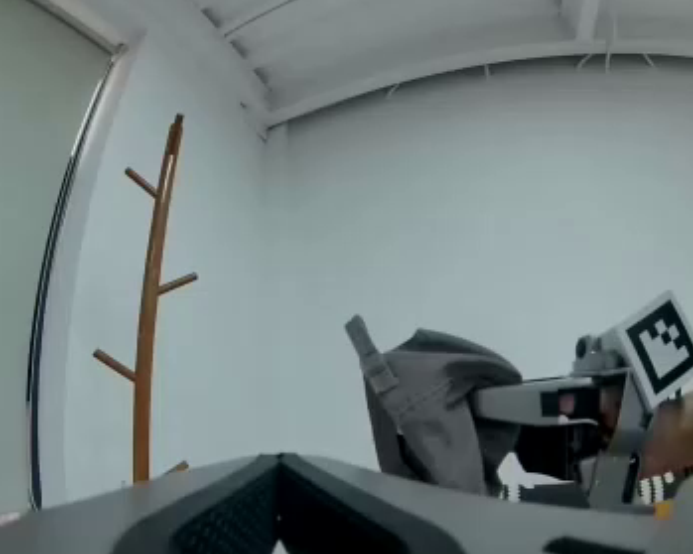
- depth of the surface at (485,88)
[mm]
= 1470
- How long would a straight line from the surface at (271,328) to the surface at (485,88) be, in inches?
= 66.1
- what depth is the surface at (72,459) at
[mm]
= 475
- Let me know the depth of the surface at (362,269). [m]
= 1.396
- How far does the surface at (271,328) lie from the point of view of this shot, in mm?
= 1416
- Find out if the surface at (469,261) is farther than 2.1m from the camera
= No
